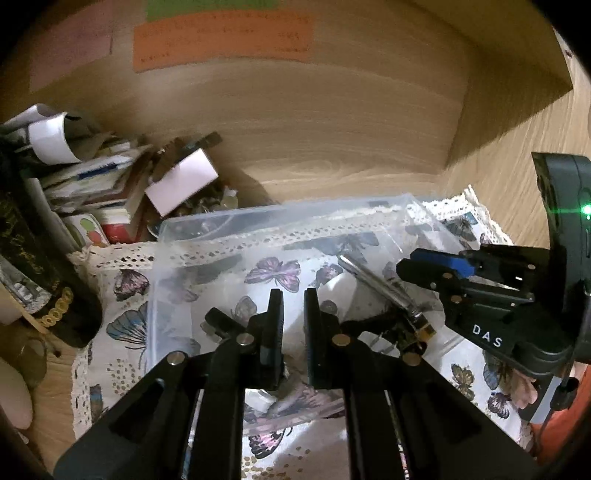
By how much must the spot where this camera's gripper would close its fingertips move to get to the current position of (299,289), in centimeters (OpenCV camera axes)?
(0.4, 1.4, 8.7)

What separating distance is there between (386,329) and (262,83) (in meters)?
0.284

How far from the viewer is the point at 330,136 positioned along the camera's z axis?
28.6 centimetres

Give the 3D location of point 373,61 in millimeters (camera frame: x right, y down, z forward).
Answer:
(103, -234, 220)

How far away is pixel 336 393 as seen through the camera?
0.470ft

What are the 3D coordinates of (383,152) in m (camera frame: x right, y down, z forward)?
(0.141, -0.139, 0.328)

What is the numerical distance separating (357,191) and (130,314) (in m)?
0.362

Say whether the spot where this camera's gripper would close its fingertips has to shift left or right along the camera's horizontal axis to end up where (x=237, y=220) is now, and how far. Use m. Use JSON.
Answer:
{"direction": "left", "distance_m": 0.050}

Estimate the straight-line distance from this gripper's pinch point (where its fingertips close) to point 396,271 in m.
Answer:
0.089

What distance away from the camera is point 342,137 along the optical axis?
0.963 feet

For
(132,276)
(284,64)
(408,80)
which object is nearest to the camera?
(132,276)

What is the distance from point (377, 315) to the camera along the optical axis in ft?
0.627

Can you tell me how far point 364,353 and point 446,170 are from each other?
45.8cm

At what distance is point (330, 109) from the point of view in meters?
0.260

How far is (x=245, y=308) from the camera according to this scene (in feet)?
0.638

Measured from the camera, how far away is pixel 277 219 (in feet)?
0.708

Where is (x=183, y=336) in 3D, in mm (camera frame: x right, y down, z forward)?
(-96, 84, 164)

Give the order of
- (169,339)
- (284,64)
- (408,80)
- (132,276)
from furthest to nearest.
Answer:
(408,80) > (284,64) > (132,276) > (169,339)

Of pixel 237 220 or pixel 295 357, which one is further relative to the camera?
pixel 237 220

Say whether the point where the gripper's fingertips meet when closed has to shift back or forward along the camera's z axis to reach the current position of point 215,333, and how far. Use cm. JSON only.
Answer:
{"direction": "forward", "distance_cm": 4.1}

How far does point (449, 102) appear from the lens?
28.1 cm

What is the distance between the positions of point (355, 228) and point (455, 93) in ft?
1.075

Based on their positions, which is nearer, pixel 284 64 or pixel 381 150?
pixel 284 64

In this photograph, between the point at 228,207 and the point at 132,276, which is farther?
the point at 228,207

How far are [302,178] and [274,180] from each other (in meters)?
0.041

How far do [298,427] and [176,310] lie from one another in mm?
144

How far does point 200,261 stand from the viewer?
21.1 cm
